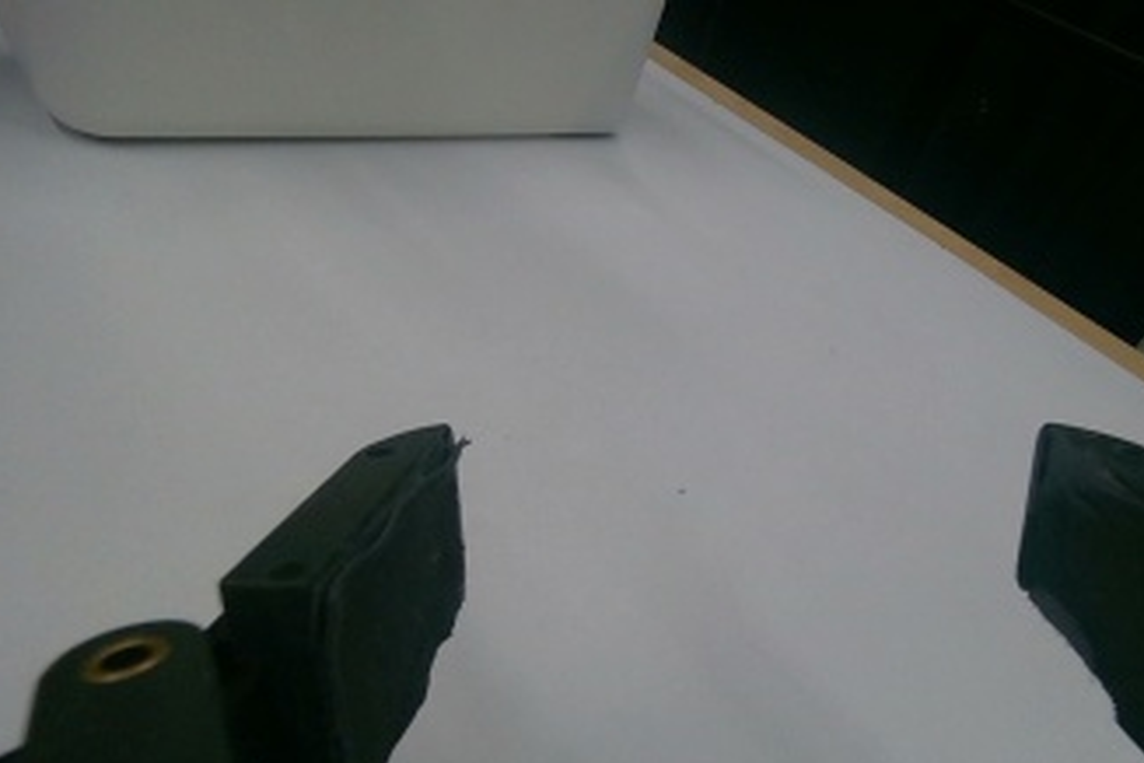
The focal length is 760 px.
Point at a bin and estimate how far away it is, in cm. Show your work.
Position in the image: (337, 71)
Endpoints: (26, 70), (641, 70)
Size in pixels = 641 − 26 = 615 px
Real size ≈ 25.9 cm
Depth = focal length × real size ÷ size in pixels = 760 × 25.9 ÷ 615 = 32.0 cm
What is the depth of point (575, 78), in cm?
38.6
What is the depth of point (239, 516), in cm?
18.1
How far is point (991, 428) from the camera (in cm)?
31.6
